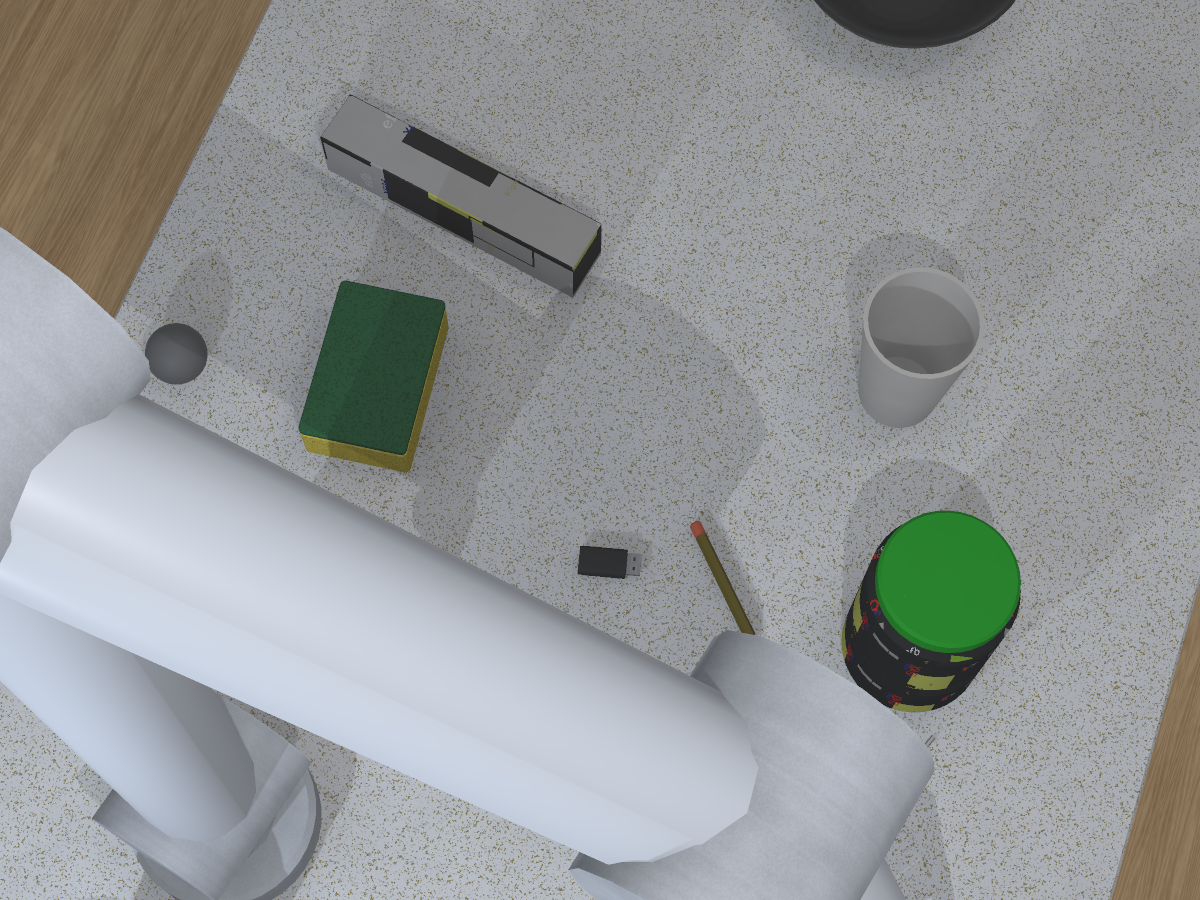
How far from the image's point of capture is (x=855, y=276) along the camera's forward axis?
137.4 cm

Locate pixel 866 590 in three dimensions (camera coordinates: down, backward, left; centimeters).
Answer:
(8.0, -116.6, -15.1)

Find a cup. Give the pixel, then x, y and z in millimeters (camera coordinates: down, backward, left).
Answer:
(916, 340), at (-71, -1326, -204)

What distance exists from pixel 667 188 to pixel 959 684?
40.1 cm

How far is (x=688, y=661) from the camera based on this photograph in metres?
1.282

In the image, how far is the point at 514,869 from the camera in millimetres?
1237

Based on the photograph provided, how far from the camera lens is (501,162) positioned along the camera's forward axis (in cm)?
140.2

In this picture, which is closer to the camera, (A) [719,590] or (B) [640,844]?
(B) [640,844]

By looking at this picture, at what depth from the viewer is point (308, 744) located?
126.3cm

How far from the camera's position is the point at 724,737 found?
24.94 inches

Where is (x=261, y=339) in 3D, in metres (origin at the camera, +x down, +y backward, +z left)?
(-0.073, -1.355, 0.223)

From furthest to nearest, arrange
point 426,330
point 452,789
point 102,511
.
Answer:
point 426,330 > point 452,789 > point 102,511

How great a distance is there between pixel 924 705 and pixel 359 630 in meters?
0.739

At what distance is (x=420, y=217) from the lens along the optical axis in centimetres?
138.5

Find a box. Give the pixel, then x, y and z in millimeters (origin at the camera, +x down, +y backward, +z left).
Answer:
(462, 195), at (-166, -1341, 90)

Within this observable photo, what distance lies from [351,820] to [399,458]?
0.227 m

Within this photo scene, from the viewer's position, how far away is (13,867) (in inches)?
48.66

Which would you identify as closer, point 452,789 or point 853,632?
point 452,789

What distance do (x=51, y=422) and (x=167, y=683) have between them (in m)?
0.303
